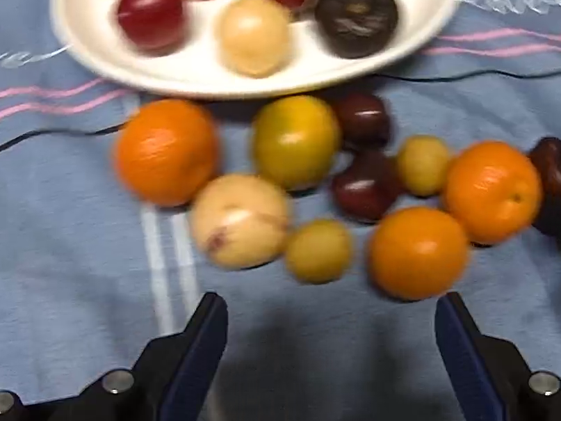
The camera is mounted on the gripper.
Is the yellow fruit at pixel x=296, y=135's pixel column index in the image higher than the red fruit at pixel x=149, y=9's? yes
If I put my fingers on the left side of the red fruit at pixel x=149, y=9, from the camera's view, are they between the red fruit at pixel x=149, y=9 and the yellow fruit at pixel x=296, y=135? no
